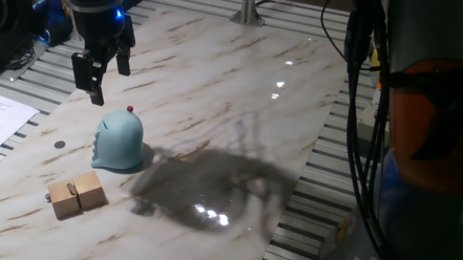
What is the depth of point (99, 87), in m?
0.78
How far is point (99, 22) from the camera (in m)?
0.70
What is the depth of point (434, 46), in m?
0.46
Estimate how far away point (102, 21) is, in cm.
70.4
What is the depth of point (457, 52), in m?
0.45
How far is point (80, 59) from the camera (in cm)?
72.1
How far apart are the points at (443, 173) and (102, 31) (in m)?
0.49
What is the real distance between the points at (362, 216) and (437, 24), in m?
0.31
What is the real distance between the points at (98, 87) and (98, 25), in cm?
10.1
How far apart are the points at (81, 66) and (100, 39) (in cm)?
5.2
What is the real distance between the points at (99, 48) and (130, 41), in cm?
9.8
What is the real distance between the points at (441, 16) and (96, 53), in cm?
47.2
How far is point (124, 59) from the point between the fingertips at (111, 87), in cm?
5.4
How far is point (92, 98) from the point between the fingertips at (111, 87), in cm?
5.8
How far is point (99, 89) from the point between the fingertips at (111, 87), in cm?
5.9
